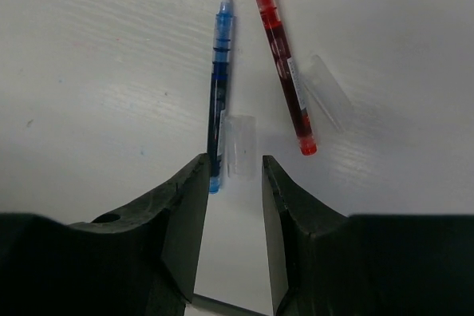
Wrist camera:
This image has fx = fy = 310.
Prompt: Align with the red pen seen at (286,66): left or right?
Response: right

Prompt: How far forward until the jaws are level with the red pen seen at (286,66)? A rough figure will do.
Response: 0.05 m

Prompt: Say whether the blue pen seen at (226,14) is less than 0.1 m from the pincer tips.
Response: yes

